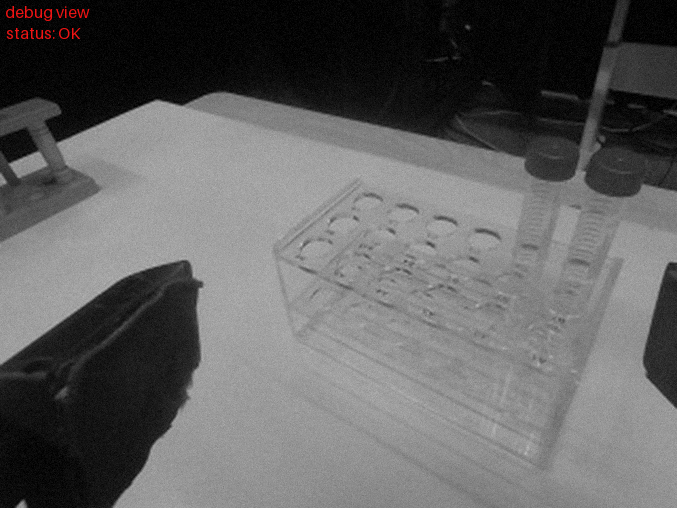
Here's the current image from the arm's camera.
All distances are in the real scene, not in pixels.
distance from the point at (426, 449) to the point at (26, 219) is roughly 38.6 cm
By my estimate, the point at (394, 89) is 154.5 cm from the camera.
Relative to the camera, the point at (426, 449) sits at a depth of 22.2 cm.
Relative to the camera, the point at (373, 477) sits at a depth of 21.5 cm.
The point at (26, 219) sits 41.4 cm from the camera.
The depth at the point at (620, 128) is 168.9 cm.
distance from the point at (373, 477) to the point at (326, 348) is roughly 8.2 cm
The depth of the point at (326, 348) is 27.7 cm.
